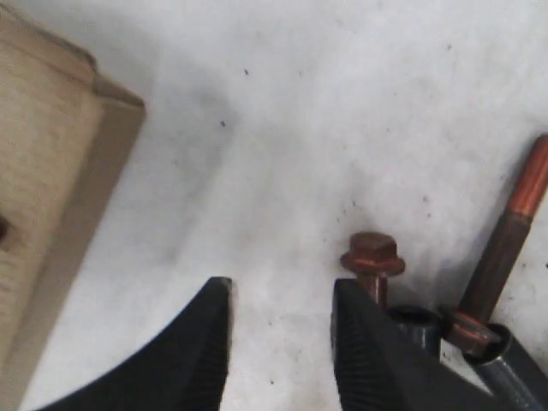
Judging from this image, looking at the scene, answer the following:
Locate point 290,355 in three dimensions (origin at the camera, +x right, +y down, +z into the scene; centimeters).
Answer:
(0.6, 6.0, 15.2)

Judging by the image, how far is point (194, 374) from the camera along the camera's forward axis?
0.082m

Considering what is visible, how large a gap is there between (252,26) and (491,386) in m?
0.141

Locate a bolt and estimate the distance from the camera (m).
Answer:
(374, 255), 0.133 m

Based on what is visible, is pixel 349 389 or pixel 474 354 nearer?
pixel 349 389

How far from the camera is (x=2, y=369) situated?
0.363 ft

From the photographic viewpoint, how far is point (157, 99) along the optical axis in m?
0.140

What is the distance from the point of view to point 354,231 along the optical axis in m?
0.147

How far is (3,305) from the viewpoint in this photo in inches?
5.81

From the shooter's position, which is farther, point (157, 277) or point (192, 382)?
point (157, 277)

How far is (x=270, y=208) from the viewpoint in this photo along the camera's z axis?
5.72 inches

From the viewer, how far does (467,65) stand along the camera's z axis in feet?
0.458

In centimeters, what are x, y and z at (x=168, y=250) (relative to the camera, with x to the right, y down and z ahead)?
(-3.7, 2.2, 14.7)

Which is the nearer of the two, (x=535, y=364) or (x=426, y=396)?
(x=426, y=396)

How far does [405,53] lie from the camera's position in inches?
5.47

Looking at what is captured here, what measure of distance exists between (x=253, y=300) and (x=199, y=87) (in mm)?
76

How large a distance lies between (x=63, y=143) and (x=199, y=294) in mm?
76

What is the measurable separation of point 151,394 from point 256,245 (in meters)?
0.085
